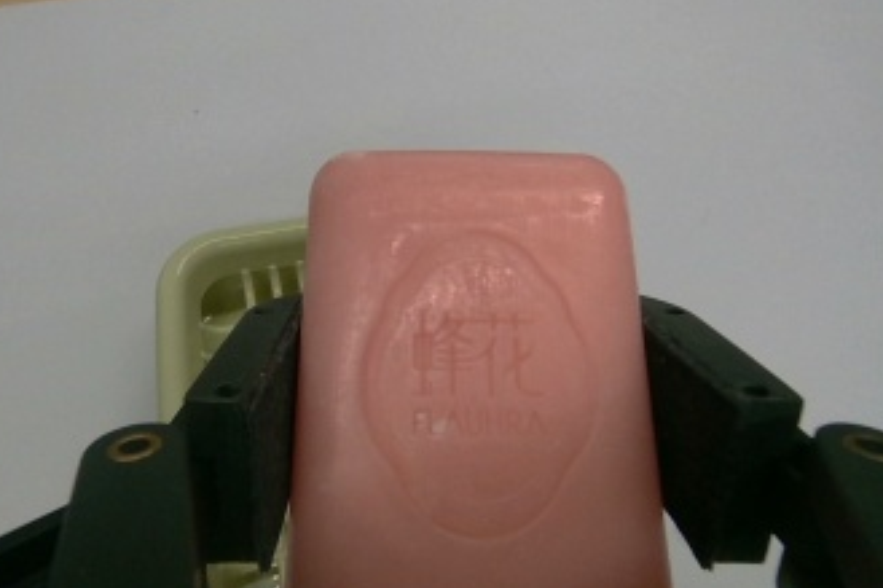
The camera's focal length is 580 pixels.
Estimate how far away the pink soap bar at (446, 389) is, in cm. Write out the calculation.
Physical size ≈ 4.8 cm
Edge pixels: (299, 389), (645, 389)
Size in the image = 645 - 299 = 346 px
Depth = focal length · physical size / size in the image = 580 · 4.8 / 346 = 8.0 cm
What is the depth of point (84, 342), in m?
0.193
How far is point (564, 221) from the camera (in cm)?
8.5
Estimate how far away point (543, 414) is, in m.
0.078
